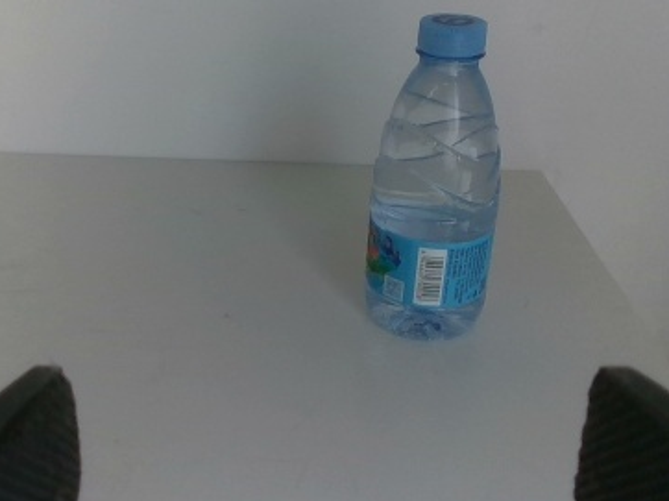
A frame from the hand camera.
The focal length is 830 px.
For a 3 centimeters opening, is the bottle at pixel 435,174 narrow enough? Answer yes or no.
no
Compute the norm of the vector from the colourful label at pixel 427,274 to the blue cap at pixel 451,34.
roughly 12.1 centimeters
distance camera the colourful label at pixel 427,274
roughly 42.5 centimeters
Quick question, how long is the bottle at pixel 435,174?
roughly 16.6 centimeters
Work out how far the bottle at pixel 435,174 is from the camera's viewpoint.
roughly 40.7 centimeters
